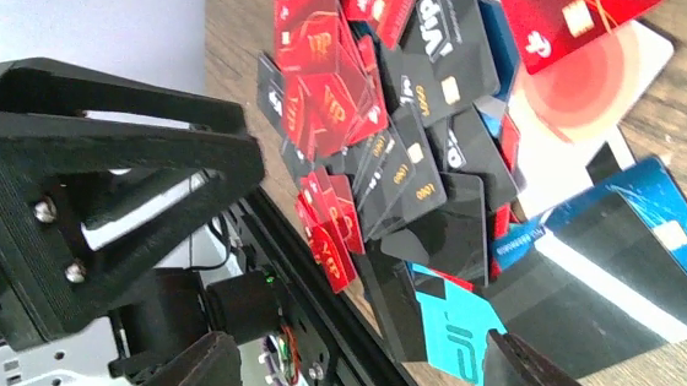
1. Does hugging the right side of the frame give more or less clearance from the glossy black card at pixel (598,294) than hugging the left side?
less
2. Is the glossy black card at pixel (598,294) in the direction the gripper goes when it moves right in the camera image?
yes
